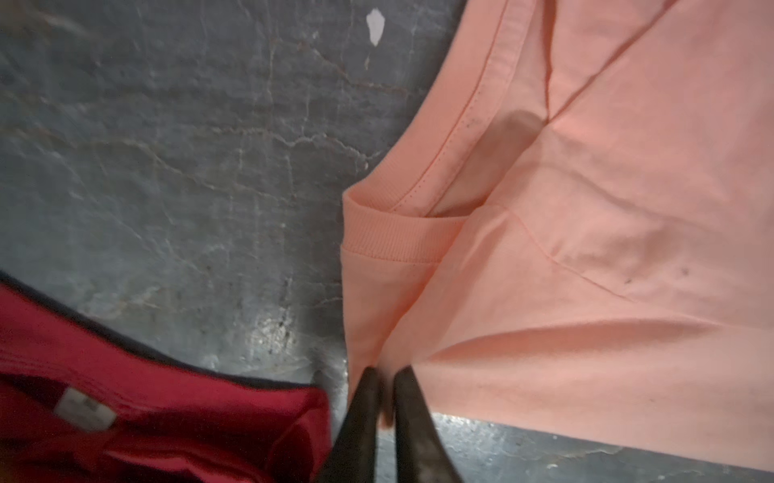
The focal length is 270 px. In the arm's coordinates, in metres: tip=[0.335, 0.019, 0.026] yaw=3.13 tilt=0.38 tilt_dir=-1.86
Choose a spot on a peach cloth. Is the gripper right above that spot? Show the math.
Peach cloth: pixel (557, 248)
Going straight down, the gripper lands at: (384, 386)
Gap right in the image ≈ 0.070 m
Gap up in the image ≈ 0.043 m
Image right, in the arm's axes = (cos(yaw), sin(yaw)) = (cos(3.13), sin(3.13)) = (-1.000, 0.012)
Image up, in the arm's axes = (-sin(yaw), cos(yaw)) = (-0.012, -1.000)
Move = gap right * image right + gap up * image up = 0.070 * (-1.000, 0.012) + 0.043 * (-0.012, -1.000) = (-0.071, -0.042) m
New position = tip + move = (0.335, 0.019) + (-0.071, -0.042) = (0.264, -0.023) m
Length of the move = sqrt((-0.071)^2 + (-0.042)^2) = 0.082 m
Lined up (within 0.02 m)? 0.082 >= 0.02, so no
